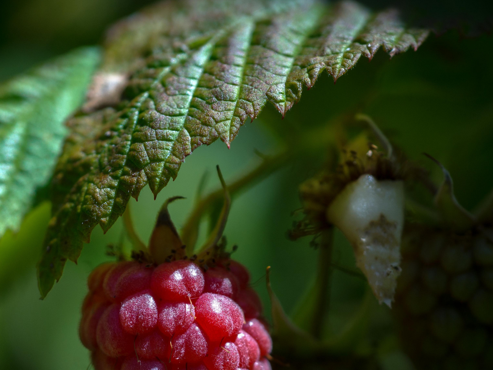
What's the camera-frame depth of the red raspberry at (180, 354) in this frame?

7.4 cm

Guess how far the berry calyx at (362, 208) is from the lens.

7.7 cm

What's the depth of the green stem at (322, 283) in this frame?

8.7 cm

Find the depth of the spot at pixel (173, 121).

7.8 cm

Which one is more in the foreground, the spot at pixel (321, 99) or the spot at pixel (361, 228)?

the spot at pixel (361, 228)

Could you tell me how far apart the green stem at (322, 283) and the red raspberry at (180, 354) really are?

2.1 cm

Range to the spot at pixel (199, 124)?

7.7 cm

